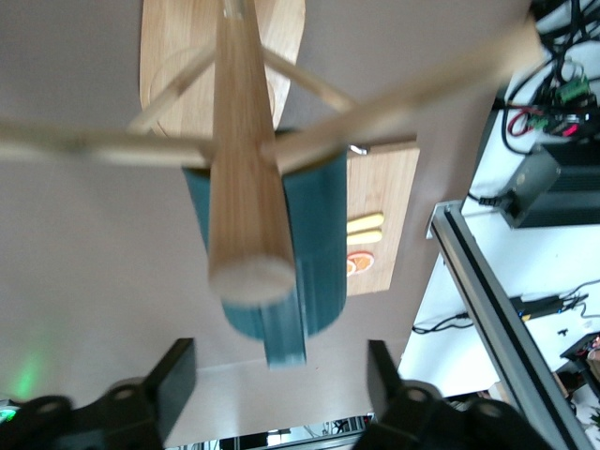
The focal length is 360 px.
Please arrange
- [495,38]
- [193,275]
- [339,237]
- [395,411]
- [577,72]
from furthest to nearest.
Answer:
1. [193,275]
2. [577,72]
3. [495,38]
4. [339,237]
5. [395,411]

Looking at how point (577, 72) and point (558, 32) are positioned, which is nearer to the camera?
point (558, 32)

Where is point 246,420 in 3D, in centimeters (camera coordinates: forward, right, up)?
(130.9, -20.6, -69.4)

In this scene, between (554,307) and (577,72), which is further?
(554,307)

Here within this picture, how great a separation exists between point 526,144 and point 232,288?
522mm

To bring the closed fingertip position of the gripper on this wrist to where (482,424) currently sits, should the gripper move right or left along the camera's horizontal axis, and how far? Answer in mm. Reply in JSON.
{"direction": "right", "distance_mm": 58}

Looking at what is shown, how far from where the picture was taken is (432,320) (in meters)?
0.863

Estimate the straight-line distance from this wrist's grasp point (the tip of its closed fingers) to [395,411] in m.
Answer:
0.073

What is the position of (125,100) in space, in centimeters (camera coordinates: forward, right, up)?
(35.2, -17.4, 12.5)

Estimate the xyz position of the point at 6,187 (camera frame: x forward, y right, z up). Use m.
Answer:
(0.407, -0.336, 0.046)

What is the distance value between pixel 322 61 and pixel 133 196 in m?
0.274

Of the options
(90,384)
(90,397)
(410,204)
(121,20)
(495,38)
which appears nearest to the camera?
(121,20)

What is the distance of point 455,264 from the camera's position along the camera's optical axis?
1.627 ft

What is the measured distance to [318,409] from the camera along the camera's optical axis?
1.343 meters

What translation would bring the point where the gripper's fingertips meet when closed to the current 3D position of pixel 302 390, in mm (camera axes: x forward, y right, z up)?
(970, 8, -444)

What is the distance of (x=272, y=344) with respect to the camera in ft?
0.496

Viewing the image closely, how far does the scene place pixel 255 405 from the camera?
1.185 meters

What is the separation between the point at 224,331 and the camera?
754 millimetres

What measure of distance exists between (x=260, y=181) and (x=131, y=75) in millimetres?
295

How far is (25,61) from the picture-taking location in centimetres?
31.3

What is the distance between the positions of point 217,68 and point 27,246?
470 mm

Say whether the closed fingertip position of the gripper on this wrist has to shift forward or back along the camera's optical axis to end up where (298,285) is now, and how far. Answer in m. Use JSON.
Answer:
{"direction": "back", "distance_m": 0.028}

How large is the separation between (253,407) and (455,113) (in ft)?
3.667

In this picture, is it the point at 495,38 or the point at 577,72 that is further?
the point at 577,72

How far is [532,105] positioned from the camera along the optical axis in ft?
1.386

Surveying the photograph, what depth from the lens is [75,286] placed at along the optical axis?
0.564m

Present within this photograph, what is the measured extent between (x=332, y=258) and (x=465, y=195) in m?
0.456
